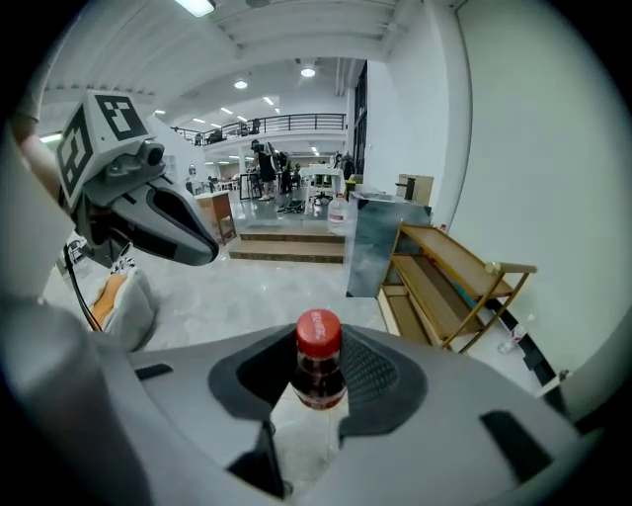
What's the depth to the spot at x=436, y=277 (centimetres)?

81.4 centimetres

Which is at a greater distance from the camera, the spot at x=349, y=310 or the soda bottle near x=319, y=371?

The spot at x=349, y=310

the spot at x=231, y=130 vs the spot at x=452, y=230, which is further away

The spot at x=231, y=130

The spot at x=351, y=159: more than 300 centimetres from the lens or not? (Y/N)

Y

